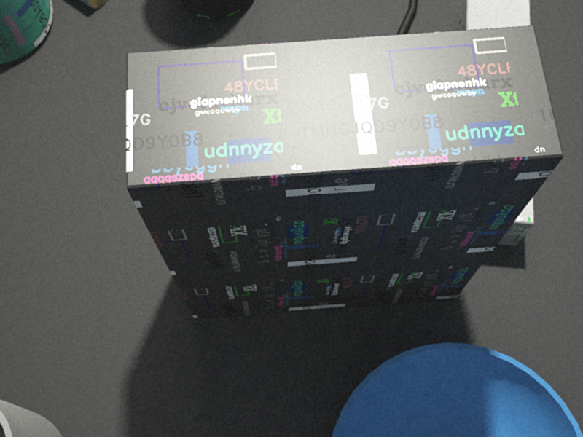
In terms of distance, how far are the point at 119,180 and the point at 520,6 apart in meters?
0.30

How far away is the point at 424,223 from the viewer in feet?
1.15

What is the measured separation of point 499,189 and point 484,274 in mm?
189

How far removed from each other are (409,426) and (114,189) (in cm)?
24.8

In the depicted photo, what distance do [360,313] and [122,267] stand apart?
0.16 metres

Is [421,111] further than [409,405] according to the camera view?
No

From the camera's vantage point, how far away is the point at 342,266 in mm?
403

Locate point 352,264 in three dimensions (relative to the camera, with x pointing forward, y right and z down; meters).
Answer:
(0.400, 0.032, 0.024)

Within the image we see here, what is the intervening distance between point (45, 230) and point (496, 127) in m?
0.33

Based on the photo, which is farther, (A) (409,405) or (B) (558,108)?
(B) (558,108)

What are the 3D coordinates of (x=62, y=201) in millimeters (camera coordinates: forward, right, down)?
(516, -156, -12)

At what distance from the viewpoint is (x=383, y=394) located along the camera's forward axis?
0.45m

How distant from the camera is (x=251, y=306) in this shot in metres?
0.47

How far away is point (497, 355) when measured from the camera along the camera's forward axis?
17.04 inches

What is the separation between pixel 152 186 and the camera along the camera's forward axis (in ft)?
0.94

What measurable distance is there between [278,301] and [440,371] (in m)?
0.10

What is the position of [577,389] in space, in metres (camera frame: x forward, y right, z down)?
(0.469, 0.177, 0.106)

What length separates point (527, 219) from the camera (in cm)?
46.4

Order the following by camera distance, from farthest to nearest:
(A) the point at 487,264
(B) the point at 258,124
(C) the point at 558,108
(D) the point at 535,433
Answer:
1. (C) the point at 558,108
2. (A) the point at 487,264
3. (D) the point at 535,433
4. (B) the point at 258,124

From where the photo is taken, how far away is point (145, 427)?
46.2cm

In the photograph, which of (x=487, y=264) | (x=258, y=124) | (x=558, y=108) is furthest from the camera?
(x=558, y=108)

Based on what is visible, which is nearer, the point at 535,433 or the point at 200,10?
the point at 535,433

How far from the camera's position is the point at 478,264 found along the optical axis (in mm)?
419
